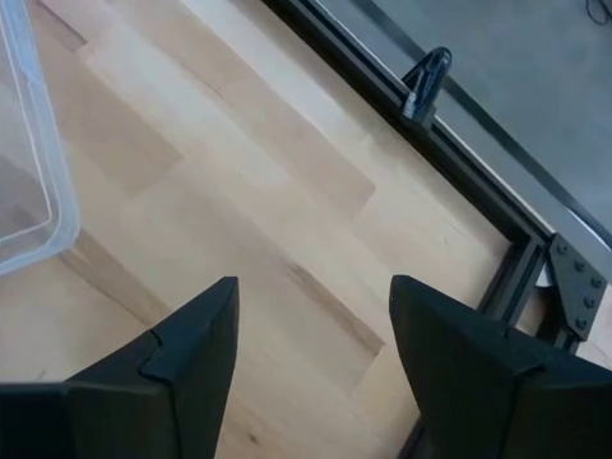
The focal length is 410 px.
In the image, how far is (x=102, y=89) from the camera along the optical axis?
25.7 centimetres

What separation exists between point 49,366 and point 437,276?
0.255 m

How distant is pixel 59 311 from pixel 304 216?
6.18 inches

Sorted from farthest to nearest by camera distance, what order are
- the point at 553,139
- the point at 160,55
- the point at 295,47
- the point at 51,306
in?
the point at 553,139 > the point at 295,47 > the point at 160,55 > the point at 51,306

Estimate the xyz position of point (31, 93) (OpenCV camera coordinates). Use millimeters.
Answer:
(-165, -82, 240)

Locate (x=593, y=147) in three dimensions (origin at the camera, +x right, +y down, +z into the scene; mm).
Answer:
(1301, -373, 1935)

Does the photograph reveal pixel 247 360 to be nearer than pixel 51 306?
No

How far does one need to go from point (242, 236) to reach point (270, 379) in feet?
0.291

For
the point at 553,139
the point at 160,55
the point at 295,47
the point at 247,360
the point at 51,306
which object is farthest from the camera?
the point at 553,139

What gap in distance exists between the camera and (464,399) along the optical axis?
2.95 inches

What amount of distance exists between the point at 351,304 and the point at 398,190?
0.097m

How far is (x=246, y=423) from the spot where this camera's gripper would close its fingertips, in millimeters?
160

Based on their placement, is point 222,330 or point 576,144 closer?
point 222,330

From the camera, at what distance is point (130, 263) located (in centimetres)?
23.6

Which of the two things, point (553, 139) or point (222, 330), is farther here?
point (553, 139)

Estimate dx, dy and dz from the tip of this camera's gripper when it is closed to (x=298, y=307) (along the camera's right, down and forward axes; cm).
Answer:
(-1.0, 3.1, 15.6)

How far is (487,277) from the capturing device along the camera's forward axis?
32.8 cm

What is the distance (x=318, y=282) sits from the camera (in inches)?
10.82

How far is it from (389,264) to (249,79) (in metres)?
0.166

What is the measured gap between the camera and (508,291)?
1.021 ft

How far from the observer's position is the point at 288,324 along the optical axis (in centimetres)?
26.0

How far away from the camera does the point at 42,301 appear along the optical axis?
214mm

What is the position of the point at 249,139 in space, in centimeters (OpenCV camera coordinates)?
(-3.9, -6.2, 28.5)

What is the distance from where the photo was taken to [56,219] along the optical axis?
8.94 inches

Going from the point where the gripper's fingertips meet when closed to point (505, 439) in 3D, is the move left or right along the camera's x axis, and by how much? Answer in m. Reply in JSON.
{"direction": "right", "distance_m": 0.025}

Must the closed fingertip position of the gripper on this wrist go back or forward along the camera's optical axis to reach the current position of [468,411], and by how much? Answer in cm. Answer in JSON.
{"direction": "back", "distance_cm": 3.6}

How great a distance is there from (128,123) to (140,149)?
20mm
